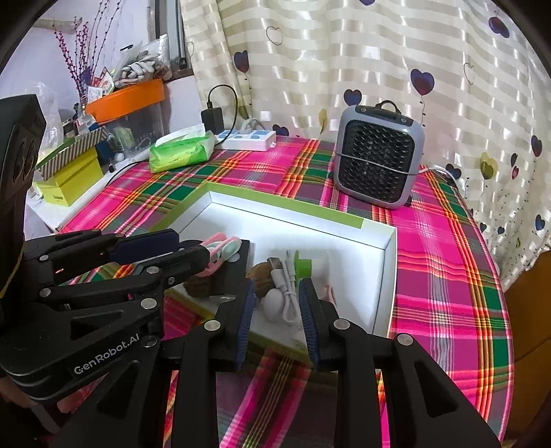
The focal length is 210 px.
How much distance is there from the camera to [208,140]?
1.261ft

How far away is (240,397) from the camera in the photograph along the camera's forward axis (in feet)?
0.388

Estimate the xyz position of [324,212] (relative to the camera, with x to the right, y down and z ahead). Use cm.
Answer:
(5.3, -2.0, 22.1)

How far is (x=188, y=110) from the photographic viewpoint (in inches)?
21.52

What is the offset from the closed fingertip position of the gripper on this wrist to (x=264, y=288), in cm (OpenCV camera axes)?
(-0.9, 1.0, 3.7)

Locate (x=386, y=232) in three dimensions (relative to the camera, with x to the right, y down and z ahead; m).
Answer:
(0.117, 0.002, 0.199)

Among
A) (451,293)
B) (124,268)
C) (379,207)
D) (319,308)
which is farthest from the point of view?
(379,207)

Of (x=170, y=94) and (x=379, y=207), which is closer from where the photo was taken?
(x=379, y=207)

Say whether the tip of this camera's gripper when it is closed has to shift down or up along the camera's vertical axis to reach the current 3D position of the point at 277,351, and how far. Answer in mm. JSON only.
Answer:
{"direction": "down", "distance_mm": 53}

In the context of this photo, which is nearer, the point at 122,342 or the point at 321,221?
the point at 122,342

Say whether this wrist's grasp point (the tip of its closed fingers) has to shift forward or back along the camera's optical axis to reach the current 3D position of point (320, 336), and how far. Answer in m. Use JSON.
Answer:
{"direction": "back", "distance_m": 0.057}

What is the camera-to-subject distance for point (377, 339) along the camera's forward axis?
0.070m

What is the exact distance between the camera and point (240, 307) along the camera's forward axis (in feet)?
0.294

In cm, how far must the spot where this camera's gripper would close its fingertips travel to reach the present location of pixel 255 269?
4.8

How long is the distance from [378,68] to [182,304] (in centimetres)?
53.0

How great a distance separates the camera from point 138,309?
0.068m

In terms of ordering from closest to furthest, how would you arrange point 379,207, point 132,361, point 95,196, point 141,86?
1. point 132,361
2. point 379,207
3. point 95,196
4. point 141,86

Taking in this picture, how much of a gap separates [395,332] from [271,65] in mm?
526

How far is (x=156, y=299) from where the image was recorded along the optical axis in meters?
0.079

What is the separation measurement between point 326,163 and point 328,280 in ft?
0.909

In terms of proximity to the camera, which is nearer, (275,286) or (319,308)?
(319,308)

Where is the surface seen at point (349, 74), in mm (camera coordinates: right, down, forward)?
(158, -329, 334)

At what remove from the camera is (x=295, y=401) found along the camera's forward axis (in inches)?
4.56

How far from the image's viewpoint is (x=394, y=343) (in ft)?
0.206

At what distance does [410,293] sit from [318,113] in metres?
0.435

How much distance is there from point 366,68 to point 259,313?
477 mm
